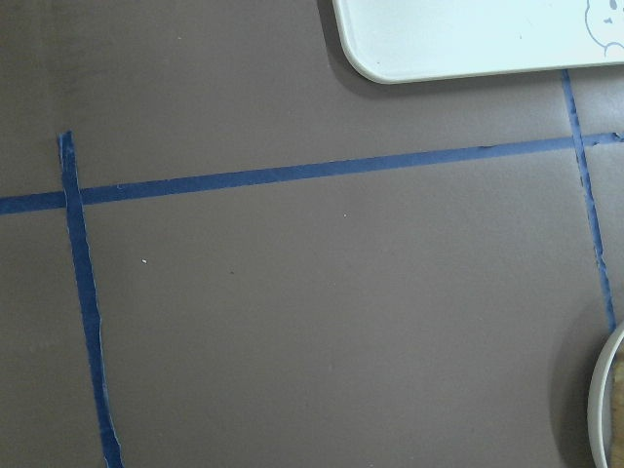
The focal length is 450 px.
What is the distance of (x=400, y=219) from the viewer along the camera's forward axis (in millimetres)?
335

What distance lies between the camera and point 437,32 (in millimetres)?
355

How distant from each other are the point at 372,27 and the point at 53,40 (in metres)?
0.214

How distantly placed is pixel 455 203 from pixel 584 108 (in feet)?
0.545

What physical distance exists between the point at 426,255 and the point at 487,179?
0.277 ft

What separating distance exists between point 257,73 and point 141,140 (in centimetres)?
9.0

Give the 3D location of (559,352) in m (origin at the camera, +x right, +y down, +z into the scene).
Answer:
(0.203, 0.095, 0.372)

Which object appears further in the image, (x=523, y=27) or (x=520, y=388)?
(x=523, y=27)

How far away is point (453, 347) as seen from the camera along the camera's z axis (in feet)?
1.118

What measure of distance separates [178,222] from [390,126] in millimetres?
168

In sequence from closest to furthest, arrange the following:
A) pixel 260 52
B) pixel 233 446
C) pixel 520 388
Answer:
pixel 233 446 → pixel 260 52 → pixel 520 388

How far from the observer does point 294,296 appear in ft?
1.001

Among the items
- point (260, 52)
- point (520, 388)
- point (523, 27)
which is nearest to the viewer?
point (260, 52)

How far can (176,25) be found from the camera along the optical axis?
294 millimetres

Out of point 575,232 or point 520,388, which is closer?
point 520,388

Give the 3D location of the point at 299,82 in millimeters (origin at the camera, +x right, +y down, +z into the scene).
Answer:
(-9, -108, 317)

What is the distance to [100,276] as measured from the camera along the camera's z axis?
0.268 m

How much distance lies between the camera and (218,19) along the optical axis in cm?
30.3

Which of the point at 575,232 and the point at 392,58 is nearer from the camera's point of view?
the point at 392,58

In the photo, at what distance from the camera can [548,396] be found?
365mm

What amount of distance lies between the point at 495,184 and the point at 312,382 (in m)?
0.212

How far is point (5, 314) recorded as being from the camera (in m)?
0.251

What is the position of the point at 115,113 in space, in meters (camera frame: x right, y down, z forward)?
(-0.121, -0.075, 0.278)
